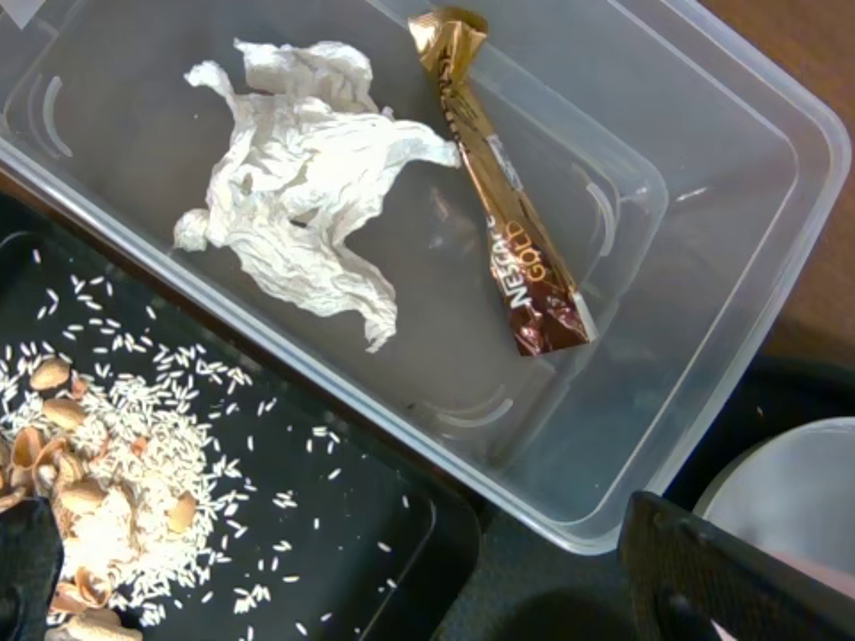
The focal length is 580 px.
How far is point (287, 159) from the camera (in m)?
0.24
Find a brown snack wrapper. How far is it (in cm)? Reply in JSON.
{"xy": [551, 323], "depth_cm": 27.1}
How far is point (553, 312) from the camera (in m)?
0.27
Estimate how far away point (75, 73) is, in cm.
27.8
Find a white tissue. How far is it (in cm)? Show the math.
Location: (305, 171)
Endpoints: (251, 275), (368, 61)
Apparent size = √((368 − 251)² + (275 − 61)²) = 244 px
Actual size ≈ 11.3 cm
Distance = focal length × actual size ÷ apparent size = 580 × 11.3 ÷ 244 = 26.9 cm
